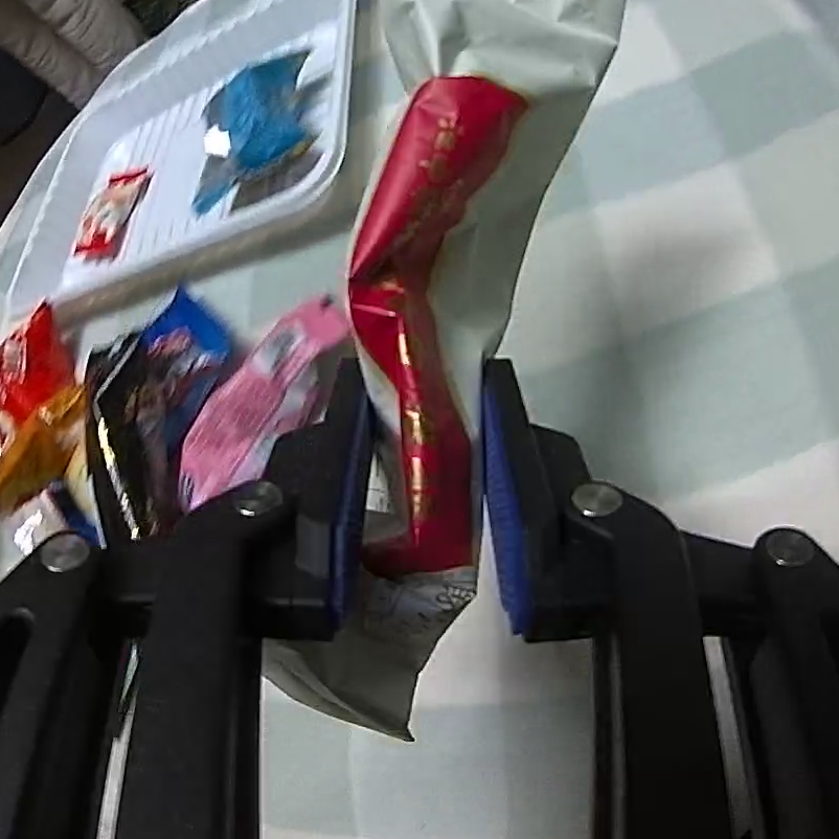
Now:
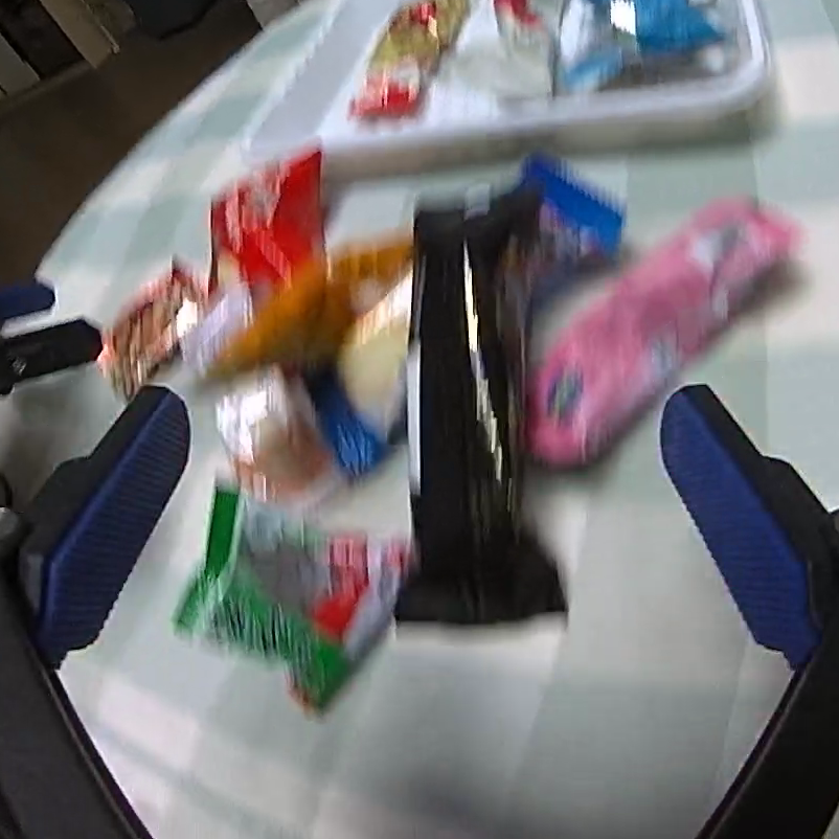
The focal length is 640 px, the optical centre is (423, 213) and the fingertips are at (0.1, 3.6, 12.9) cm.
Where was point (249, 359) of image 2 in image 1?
[9, 501]
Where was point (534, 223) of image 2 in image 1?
[149, 361]
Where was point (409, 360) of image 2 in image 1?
[90, 487]
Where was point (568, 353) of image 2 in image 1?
[184, 461]
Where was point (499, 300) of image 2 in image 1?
[128, 432]
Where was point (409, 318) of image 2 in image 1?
[87, 455]
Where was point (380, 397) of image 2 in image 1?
[91, 513]
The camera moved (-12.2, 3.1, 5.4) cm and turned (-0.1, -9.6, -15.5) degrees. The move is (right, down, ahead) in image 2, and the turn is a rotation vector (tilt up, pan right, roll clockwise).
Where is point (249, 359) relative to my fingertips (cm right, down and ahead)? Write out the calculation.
Match in image 1: (9, 501)
Lens distortion: too large to triangulate
Depth by eye ≈ 18.6 cm
Right of the camera ≈ -5.3 cm
Down from the camera ≈ 4.4 cm
From the fingertips = (right, down, depth) − fingertips = (-5.3, 4.4, 18.6) − (0.1, 3.6, 12.9) = (-5.4, 0.8, 5.7) cm
If I closed now, would that point be between the fingertips? no
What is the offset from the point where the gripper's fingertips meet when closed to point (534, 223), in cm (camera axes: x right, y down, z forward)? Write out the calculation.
Match in image 1: (149, 361)
Lens distortion: too large to triangulate
Depth by eye ≈ 20.7 cm
Right of the camera = (x − centre x) × depth ÷ focal length = (534 − 423) × 20.7 ÷ 640 = 3.6 cm
Down from the camera = (y − centre y) × depth ÷ focal length = (223 − 213) × 20.7 ÷ 640 = 0.3 cm
From the fingertips = (right, down, depth) − fingertips = (3.6, 0.3, 20.7) − (0.1, 3.6, 12.9) = (3.5, -3.3, 7.8) cm
If I closed now, would that point be between the fingertips? no
